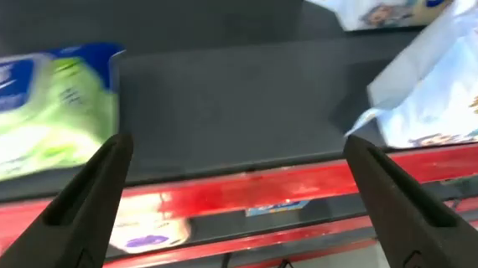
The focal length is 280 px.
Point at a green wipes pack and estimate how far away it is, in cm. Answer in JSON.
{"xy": [34, 108], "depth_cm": 19.2}
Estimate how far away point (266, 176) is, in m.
0.24
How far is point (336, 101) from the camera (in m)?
0.27
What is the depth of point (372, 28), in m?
0.31
